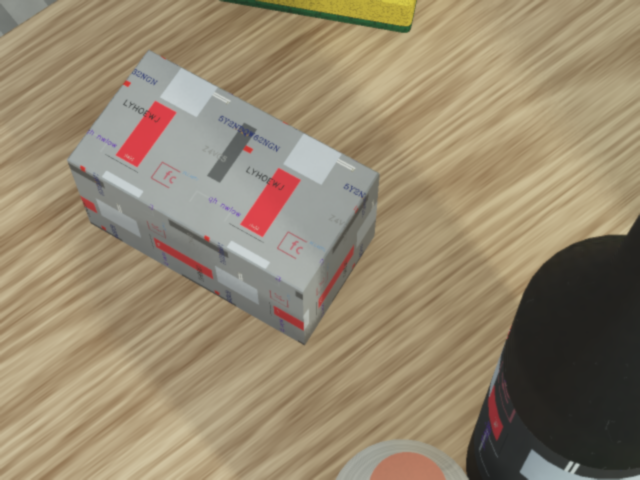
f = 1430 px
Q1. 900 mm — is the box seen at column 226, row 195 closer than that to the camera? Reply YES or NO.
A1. YES

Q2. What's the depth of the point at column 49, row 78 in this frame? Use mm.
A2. 742 mm

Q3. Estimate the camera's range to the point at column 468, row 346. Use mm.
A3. 684 mm

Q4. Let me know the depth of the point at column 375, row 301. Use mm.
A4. 693 mm

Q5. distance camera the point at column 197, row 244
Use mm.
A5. 642 mm

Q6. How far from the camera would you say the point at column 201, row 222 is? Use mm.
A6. 630 mm

